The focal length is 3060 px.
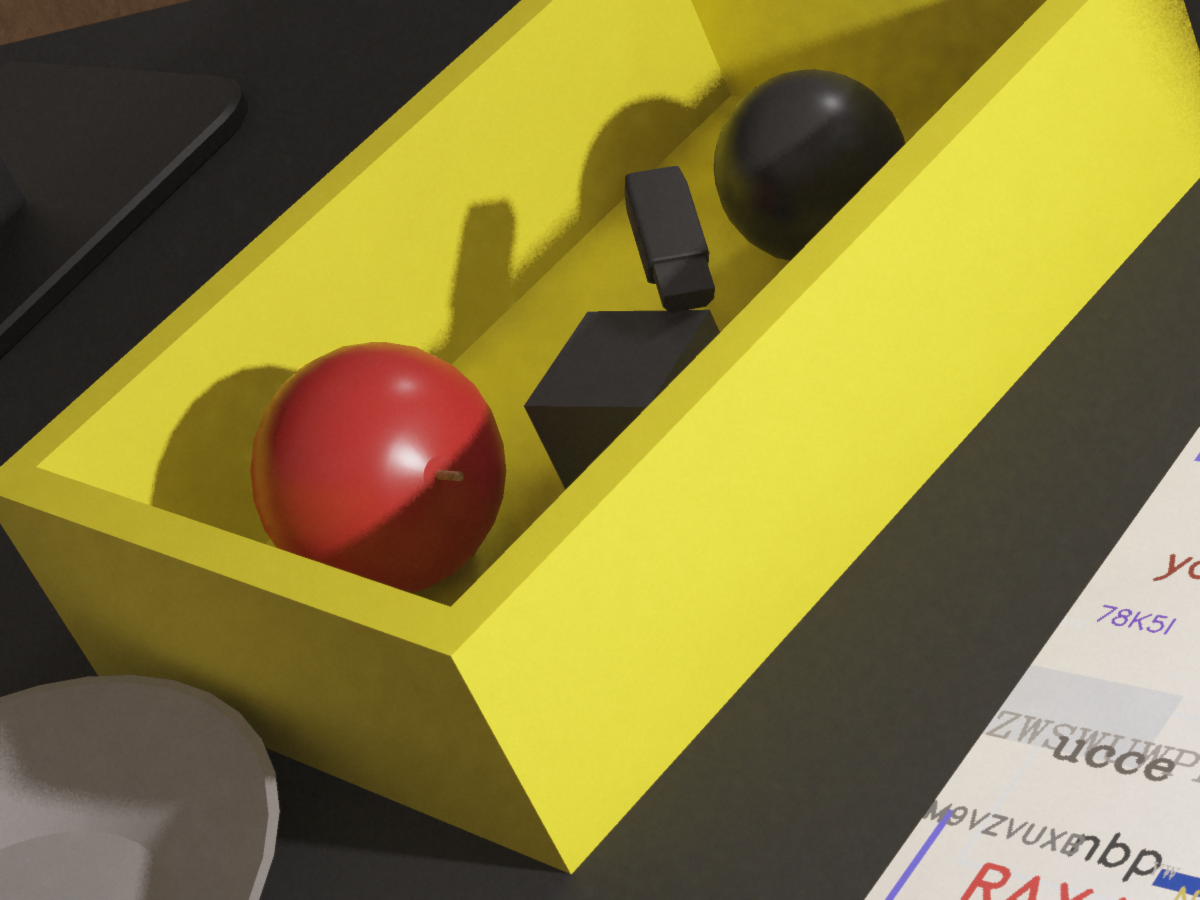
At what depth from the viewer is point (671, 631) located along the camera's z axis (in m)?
0.757

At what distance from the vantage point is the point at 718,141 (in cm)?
89.5

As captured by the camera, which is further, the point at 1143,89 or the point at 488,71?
the point at 488,71

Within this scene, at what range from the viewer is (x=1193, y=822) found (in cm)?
68.4

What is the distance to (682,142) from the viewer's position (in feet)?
3.262

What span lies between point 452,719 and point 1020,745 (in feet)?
0.443

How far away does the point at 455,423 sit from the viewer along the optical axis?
825 mm

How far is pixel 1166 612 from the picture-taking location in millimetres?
740

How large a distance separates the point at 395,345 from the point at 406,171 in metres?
0.093

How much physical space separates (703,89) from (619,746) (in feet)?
1.022

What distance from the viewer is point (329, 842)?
792 mm

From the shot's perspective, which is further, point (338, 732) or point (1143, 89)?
point (1143, 89)

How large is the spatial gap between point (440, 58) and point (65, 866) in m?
0.396

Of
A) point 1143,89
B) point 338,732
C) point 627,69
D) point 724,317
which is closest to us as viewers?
point 338,732

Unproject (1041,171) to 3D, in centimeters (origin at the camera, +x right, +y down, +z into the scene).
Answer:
(11.9, -7.5, 82.5)

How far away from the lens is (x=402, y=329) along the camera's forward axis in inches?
36.47

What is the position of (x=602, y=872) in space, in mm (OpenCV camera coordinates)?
(1, 103, 744)
